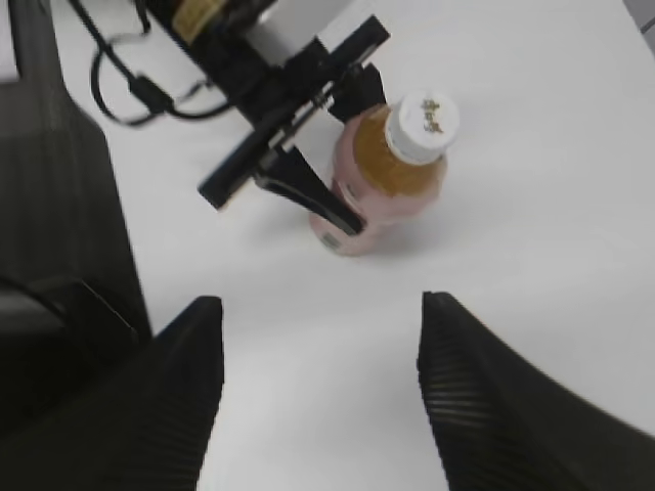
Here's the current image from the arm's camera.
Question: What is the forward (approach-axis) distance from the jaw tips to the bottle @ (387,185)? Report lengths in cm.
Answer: Around 14.7 cm

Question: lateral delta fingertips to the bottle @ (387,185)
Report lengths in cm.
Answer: Right 3.5 cm

